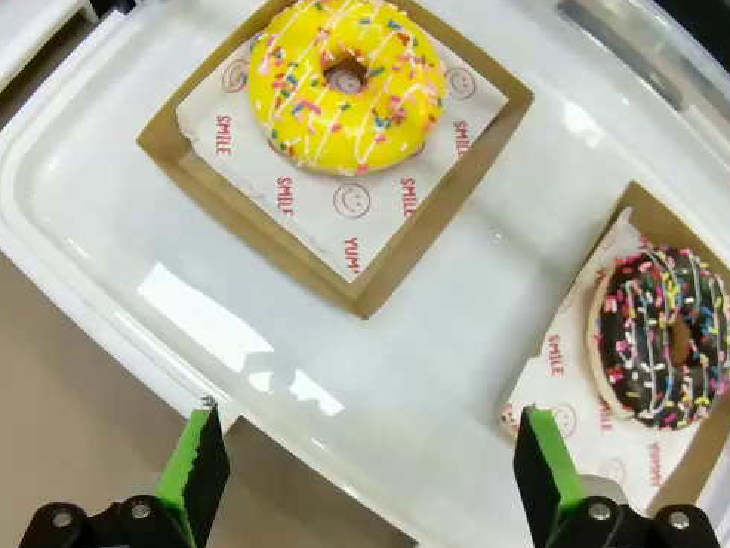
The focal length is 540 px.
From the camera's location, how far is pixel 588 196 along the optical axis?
273 mm

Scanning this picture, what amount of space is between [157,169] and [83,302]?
0.073 meters

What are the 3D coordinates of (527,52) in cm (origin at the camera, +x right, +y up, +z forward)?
(9.5, 12.7, 28.3)

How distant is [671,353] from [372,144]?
0.175m

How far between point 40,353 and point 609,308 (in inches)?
10.87

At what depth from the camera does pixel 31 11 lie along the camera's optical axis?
9.32 inches

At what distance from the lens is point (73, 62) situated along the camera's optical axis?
0.227 m

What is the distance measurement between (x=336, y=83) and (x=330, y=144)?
0.038m

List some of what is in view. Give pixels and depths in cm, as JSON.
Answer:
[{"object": "dark sprinkled donut", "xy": [668, 336], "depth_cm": 23.3}, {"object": "yellow sprinkled donut", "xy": [345, 83], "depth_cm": 24.5}]

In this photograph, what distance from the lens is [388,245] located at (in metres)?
0.250

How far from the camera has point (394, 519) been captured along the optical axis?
0.726 ft

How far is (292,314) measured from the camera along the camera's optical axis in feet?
0.795

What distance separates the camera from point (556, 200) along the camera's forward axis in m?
0.270

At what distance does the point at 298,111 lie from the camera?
0.226 meters

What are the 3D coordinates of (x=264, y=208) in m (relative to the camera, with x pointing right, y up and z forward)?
(-0.046, 0.031, 0.244)
